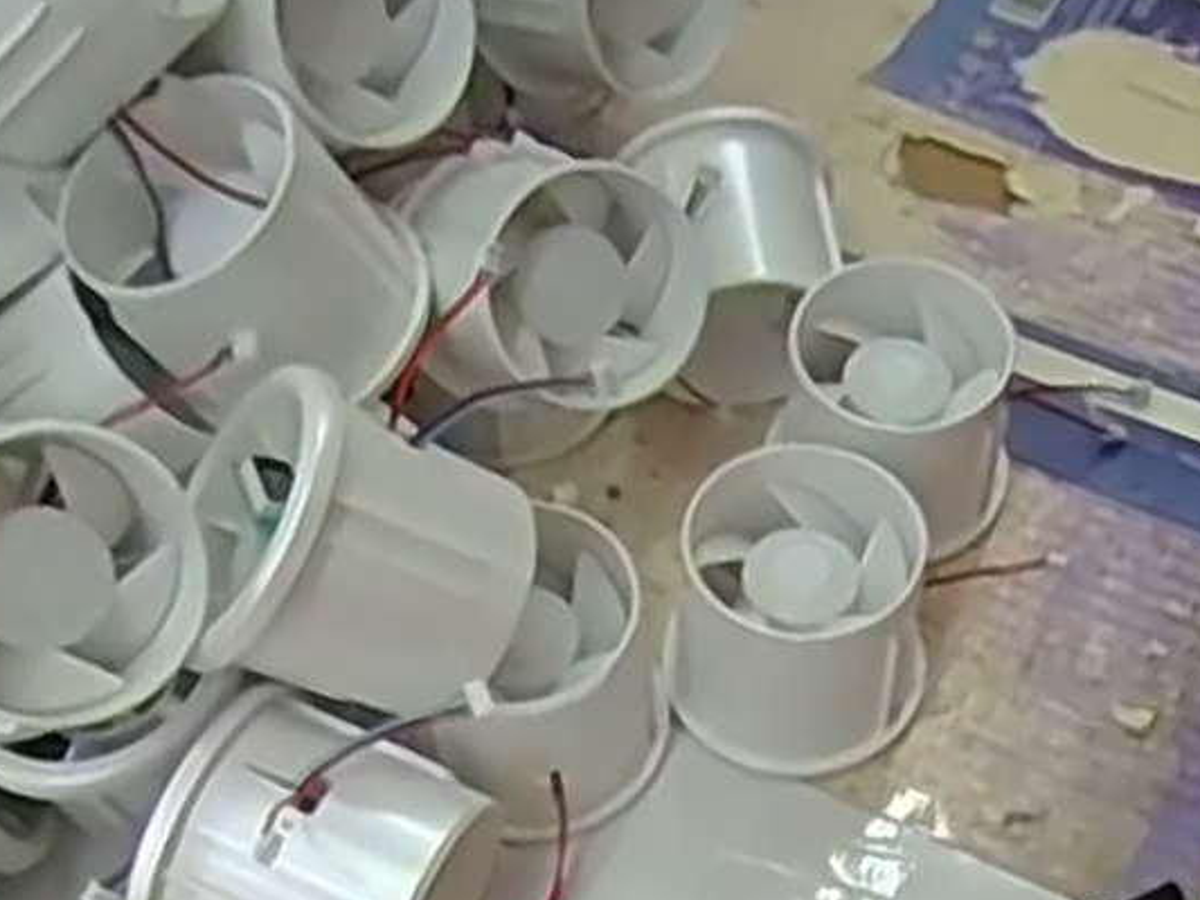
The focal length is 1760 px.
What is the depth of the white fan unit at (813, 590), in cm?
38.3
